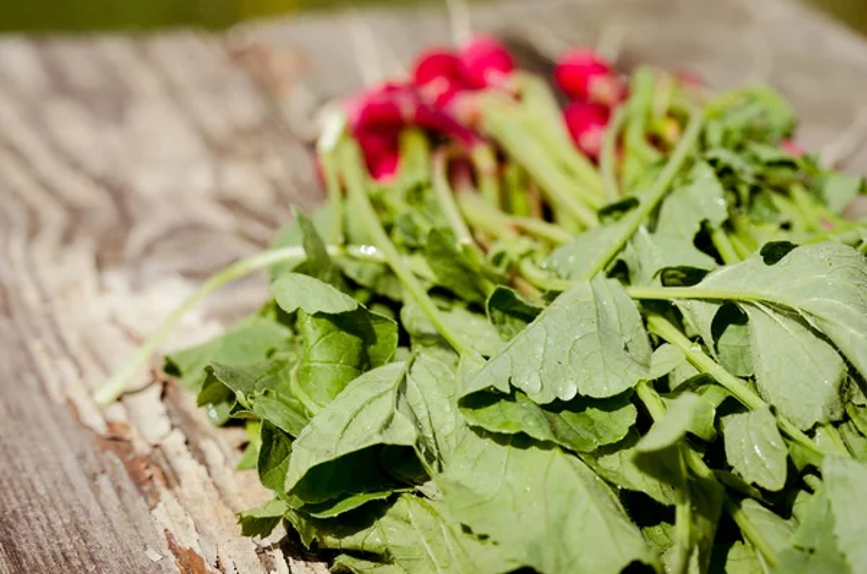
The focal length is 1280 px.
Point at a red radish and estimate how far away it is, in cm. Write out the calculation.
Position in the image: (383, 107)
Endpoints: (348, 117), (418, 97)
Size in the image = √((418 - 348)² + (117 - 97)²) = 73 px
True size ≈ 2.7 cm
Distance = focal length · true size / size in the image = 1280 · 2.7 / 73 = 47.3 cm
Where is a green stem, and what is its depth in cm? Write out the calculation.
Position in the image: (187, 307)
Endpoints: (94, 393), (377, 252)
Size in the image = √((377 - 94)² + (393 - 252)²) = 316 px
True size ≈ 10.1 cm
Distance = focal length · true size / size in the image = 1280 · 10.1 / 316 = 40.9 cm
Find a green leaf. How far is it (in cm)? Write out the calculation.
Position in the image: (574, 349)
Endpoints: (466, 393), (640, 323)
Size in the image = √((640 - 466)² + (393 - 323)²) = 188 px
True size ≈ 4.9 cm
Distance = focal length · true size / size in the image = 1280 · 4.9 / 188 = 33.4 cm
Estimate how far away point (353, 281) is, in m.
0.392
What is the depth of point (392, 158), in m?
0.476
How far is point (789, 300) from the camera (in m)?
0.328
